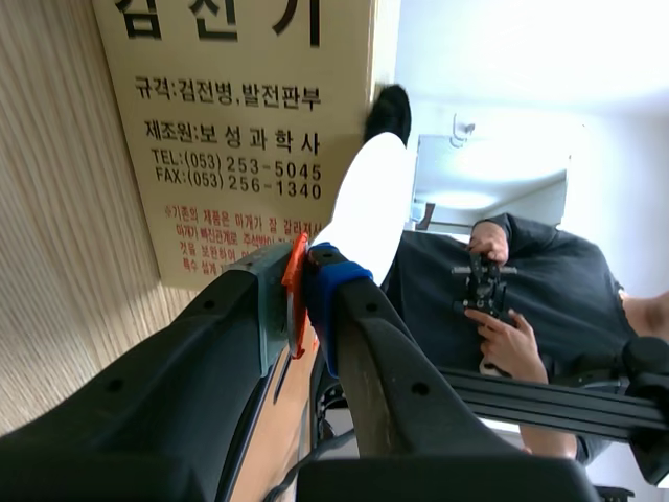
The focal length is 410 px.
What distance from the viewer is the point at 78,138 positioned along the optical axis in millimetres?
145

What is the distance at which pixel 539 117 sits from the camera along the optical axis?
8.252 ft

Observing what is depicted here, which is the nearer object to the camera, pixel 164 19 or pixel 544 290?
pixel 164 19

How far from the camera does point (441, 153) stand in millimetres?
2731

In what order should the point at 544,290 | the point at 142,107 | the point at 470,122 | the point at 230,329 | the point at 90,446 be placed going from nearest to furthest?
the point at 90,446
the point at 230,329
the point at 142,107
the point at 544,290
the point at 470,122

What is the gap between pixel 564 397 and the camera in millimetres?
761

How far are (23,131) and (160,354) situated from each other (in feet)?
0.338

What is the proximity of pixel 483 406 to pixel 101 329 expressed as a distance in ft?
2.495

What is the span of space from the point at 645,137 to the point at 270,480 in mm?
2863

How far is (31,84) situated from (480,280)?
0.938 m

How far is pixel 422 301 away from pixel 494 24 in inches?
55.01

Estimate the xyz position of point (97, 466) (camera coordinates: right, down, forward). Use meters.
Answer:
(-0.025, 0.022, 0.041)

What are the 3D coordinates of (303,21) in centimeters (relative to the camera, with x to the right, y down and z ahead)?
(-1.1, -6.9, 12.4)

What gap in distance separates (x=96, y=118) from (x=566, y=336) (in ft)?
3.588

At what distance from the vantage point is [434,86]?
244.3 cm

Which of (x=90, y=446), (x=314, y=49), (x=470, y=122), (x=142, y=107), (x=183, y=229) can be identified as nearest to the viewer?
(x=90, y=446)

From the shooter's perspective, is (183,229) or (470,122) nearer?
(183,229)

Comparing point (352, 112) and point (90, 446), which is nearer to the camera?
point (90, 446)

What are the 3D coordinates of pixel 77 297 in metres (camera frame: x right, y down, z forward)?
(-0.100, 0.019, 0.153)

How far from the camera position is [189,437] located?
0.068m

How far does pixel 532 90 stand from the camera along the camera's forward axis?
90.38 inches

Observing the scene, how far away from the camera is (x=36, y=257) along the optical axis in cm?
13.4

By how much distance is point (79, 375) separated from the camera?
0.159 metres
